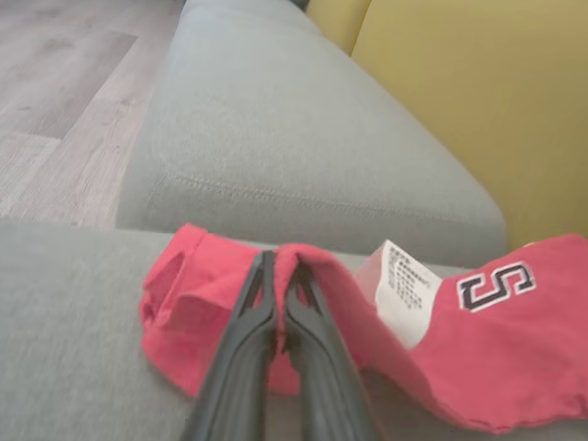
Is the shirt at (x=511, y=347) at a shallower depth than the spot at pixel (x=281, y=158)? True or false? True.
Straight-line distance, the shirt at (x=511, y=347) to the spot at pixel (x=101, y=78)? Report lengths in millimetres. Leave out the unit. 1556
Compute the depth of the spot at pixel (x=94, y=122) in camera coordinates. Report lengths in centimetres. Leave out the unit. 107.0
